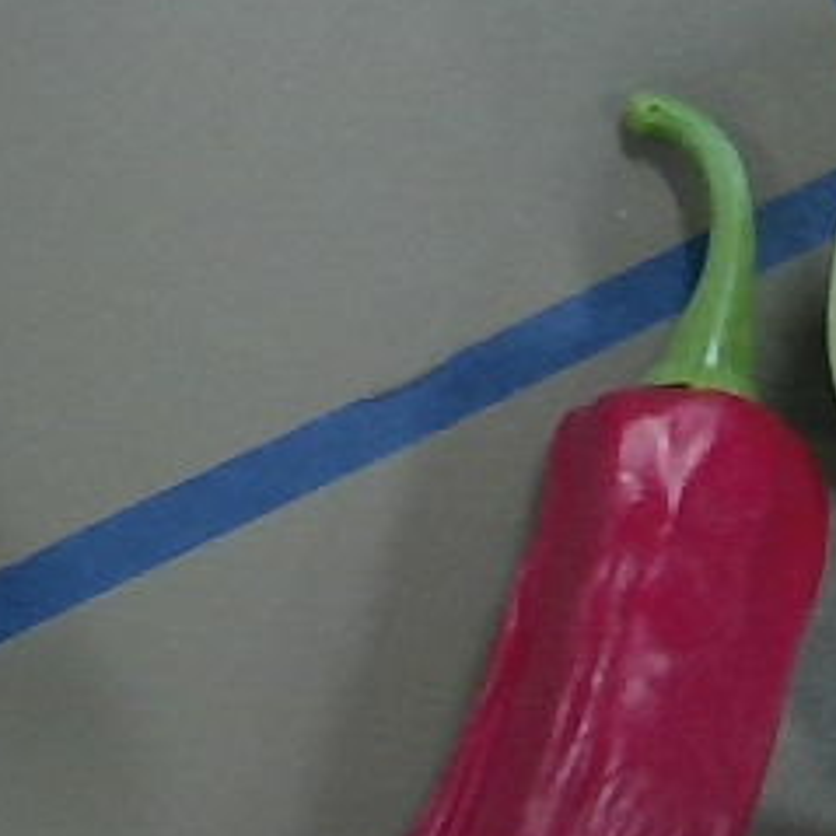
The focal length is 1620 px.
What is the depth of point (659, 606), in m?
0.227
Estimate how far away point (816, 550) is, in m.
0.234
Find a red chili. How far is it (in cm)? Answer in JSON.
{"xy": [578, 834], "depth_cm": 22.4}
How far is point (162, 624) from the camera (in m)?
0.247
